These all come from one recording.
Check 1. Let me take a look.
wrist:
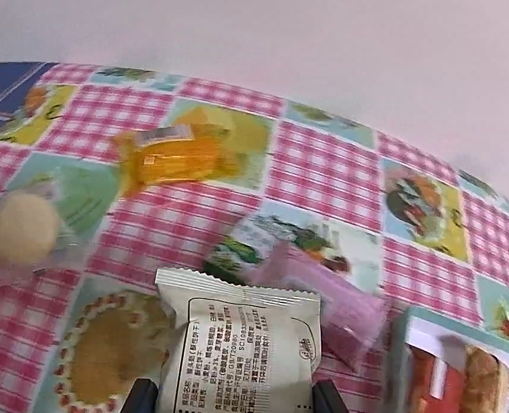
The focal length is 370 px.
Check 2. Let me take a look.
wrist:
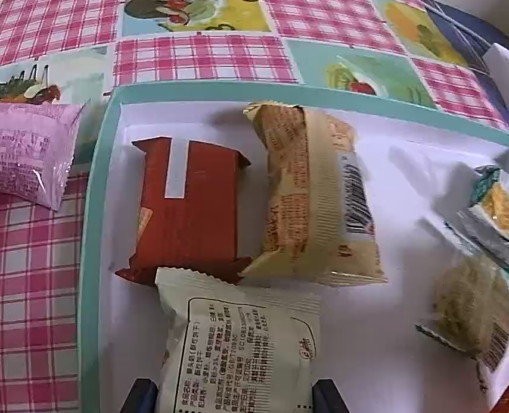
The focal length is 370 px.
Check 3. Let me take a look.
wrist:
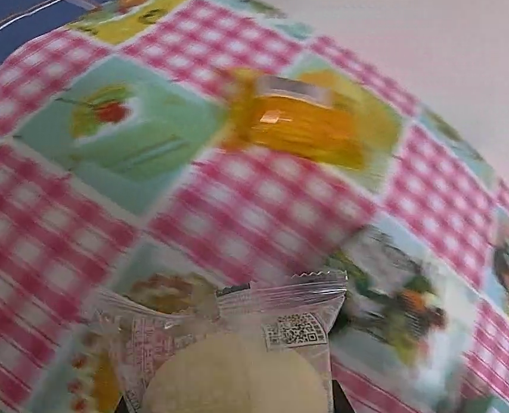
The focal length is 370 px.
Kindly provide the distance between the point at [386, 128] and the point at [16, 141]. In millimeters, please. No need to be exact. ~289 mm
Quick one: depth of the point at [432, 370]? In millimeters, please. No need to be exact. ~210 mm
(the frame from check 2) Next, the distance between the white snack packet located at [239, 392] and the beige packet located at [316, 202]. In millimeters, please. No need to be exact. ~76 mm
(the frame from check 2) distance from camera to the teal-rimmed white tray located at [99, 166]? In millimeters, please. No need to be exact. ~156 mm
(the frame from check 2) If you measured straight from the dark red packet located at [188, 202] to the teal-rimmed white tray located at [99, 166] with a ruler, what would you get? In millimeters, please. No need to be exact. ~46 mm
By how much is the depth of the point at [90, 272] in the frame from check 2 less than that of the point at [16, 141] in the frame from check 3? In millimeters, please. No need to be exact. 64 mm
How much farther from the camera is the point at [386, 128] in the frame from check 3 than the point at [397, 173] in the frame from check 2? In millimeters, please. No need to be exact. 93 mm
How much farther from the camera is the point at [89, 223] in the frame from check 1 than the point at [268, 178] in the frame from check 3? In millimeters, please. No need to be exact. 53 mm
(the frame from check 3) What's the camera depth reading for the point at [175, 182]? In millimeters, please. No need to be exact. ~216 mm
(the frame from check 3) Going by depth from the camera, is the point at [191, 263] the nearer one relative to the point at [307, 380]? nope
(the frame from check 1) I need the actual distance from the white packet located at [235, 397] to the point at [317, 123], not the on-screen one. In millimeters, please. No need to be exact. ~385 mm
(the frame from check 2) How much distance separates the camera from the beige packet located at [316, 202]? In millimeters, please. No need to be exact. ~141 mm
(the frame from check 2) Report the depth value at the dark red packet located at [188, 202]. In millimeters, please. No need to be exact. ~151 mm
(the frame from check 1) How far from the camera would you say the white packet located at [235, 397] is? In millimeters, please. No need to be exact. ~99 mm
